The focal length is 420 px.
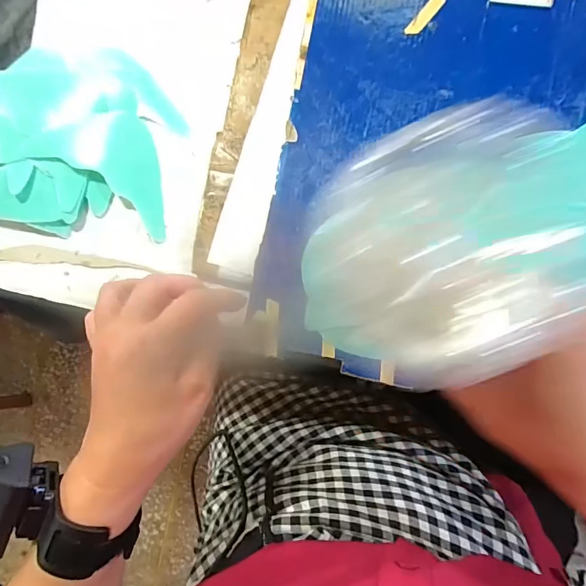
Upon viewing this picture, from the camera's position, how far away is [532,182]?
32.0 centimetres

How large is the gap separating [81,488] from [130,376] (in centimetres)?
7.1

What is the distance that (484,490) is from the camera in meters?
0.369

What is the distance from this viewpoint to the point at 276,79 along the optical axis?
345mm

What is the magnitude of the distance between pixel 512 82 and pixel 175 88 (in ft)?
0.880

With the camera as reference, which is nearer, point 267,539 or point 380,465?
point 267,539

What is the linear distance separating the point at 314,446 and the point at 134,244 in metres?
0.264

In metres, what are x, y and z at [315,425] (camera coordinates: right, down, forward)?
(0.023, 0.140, 0.432)

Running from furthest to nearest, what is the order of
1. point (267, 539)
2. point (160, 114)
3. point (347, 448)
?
point (347, 448)
point (160, 114)
point (267, 539)

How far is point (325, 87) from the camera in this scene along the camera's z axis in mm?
343

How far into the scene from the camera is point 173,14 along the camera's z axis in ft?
1.228

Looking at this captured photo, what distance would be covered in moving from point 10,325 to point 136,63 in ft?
3.023

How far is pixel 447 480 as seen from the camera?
378 millimetres

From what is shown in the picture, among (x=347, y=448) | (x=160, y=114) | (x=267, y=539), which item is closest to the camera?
(x=267, y=539)

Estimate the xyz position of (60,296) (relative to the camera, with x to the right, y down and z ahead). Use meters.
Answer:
(-0.199, 0.004, 0.351)

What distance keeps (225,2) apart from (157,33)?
63mm

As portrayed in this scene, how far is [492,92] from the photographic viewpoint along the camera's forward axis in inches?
13.17

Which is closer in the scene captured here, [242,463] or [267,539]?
[267,539]

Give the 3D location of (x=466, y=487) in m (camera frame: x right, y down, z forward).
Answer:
(0.155, 0.176, 0.371)

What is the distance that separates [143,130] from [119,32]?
89 mm

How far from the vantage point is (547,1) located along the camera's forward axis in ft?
1.109

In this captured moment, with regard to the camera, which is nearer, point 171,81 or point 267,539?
point 267,539

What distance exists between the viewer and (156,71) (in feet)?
1.215
